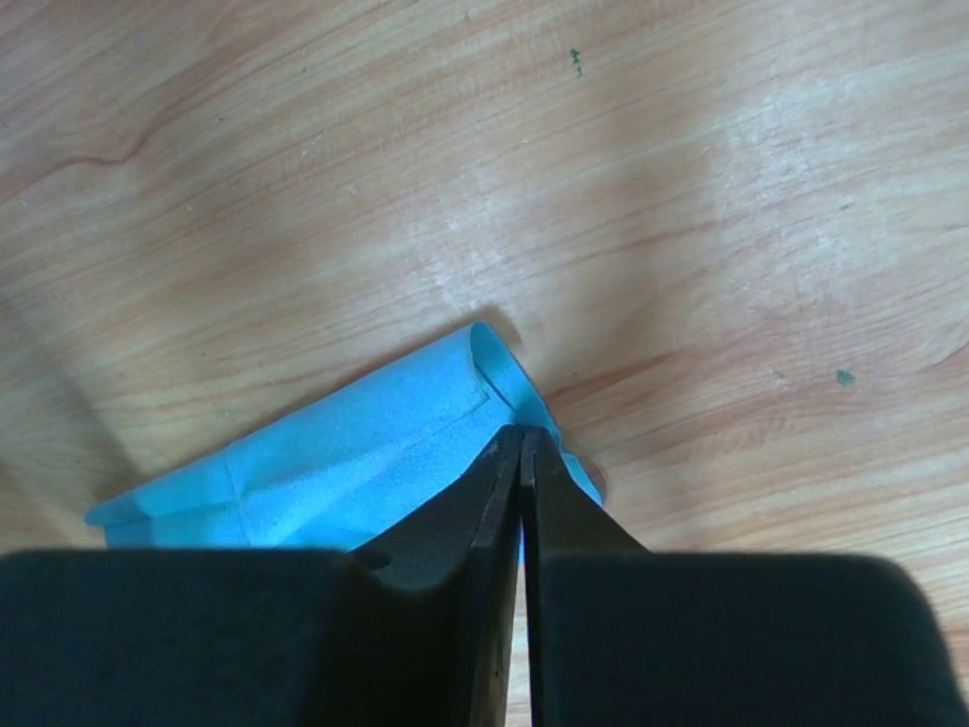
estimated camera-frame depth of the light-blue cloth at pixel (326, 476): 160 millimeters.
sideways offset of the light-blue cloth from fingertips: Left: 49 millimeters.
